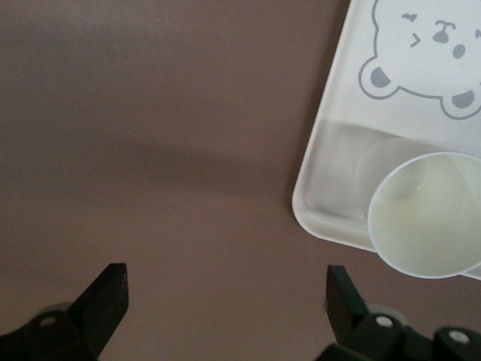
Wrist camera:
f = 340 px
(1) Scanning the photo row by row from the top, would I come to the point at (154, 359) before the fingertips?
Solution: no
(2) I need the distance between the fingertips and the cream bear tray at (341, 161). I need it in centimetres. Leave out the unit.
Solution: 14.4
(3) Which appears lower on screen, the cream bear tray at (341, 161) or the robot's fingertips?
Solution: the robot's fingertips
